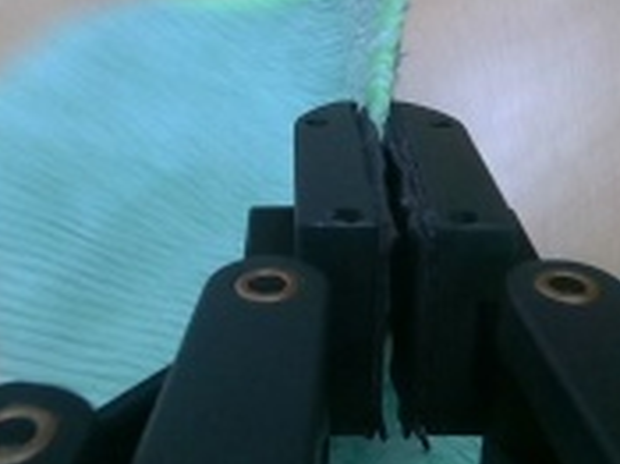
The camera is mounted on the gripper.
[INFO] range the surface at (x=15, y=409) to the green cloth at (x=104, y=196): 4.2 in
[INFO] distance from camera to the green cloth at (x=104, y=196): 6.5 in
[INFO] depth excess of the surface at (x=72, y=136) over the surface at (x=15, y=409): 4.2 in
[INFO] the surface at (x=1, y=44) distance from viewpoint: 7.1 in
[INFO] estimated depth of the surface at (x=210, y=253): 6.3 in
